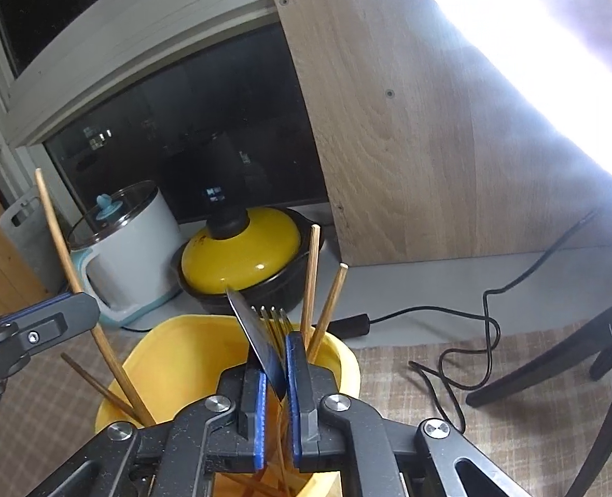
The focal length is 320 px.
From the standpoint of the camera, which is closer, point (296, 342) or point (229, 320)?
point (296, 342)

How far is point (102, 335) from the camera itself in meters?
0.132

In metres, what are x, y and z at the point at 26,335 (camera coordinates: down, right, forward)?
(0.035, -0.113, 0.089)

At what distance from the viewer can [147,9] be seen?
0.282 m

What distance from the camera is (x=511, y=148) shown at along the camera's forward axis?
0.923 feet

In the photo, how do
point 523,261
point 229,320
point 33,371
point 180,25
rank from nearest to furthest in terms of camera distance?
point 229,320 → point 180,25 → point 523,261 → point 33,371

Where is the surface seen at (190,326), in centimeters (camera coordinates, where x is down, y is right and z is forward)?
(5.0, -7.4, 19.2)

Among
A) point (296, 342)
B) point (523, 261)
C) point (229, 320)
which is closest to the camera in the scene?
point (296, 342)

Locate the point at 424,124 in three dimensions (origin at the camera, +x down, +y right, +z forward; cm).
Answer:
(-12.7, 12.3, 29.5)

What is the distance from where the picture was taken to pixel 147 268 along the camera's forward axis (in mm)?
401

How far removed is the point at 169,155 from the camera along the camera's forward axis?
499 mm

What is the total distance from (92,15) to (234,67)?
237mm

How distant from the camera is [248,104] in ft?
1.391

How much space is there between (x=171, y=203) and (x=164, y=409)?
45.9 cm

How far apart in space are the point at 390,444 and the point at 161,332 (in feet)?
0.556

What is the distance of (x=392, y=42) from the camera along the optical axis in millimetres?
257

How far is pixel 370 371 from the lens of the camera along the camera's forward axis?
0.282 metres

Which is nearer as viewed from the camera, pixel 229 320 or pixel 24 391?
pixel 229 320

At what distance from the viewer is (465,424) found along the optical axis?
211 millimetres

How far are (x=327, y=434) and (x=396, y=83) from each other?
1.014 feet

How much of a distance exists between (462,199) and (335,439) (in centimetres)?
32.6

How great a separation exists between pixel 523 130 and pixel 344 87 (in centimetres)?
19.8

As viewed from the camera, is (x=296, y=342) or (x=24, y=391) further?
(x=24, y=391)
